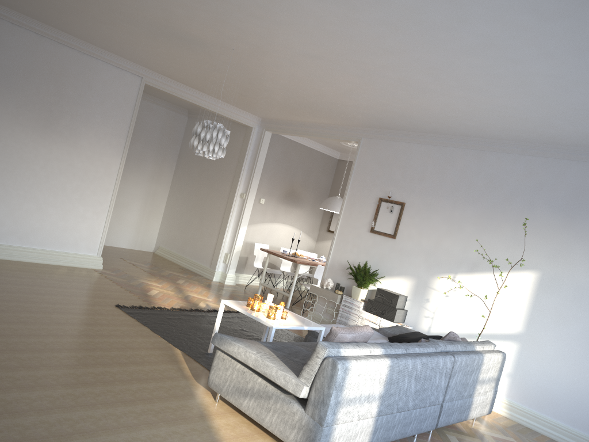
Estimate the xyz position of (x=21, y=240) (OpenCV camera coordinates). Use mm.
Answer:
(-3343, 137, 6247)

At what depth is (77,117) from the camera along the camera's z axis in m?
6.40

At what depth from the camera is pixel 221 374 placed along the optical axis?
353 cm

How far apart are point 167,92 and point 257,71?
89.1 inches

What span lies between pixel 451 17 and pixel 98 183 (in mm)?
5202

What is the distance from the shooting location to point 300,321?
462 cm

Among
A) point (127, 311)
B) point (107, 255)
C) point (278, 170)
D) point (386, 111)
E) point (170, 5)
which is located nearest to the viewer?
point (170, 5)

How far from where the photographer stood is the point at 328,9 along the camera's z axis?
3.35m

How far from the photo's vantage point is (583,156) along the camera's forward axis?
503 cm

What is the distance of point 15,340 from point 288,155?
6.04 meters

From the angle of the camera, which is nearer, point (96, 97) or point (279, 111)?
point (96, 97)

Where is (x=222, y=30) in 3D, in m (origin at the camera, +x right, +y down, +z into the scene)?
(-0.61, -1.70, 4.37)

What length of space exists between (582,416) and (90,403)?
169 inches

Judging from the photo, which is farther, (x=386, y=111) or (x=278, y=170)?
(x=278, y=170)

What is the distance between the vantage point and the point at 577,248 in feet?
16.3

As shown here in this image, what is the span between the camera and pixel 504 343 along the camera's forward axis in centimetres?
529

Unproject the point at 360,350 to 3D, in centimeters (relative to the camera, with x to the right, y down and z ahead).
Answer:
(41, 76, 320)

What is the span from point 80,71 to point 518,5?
210 inches

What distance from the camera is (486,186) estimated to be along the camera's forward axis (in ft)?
18.7

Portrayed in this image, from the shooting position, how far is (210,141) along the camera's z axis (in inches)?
189

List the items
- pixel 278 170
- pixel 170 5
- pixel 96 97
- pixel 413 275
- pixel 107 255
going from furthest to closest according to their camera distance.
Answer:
pixel 278 170, pixel 107 255, pixel 96 97, pixel 413 275, pixel 170 5

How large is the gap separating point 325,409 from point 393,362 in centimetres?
63

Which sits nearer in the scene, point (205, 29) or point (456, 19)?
point (456, 19)
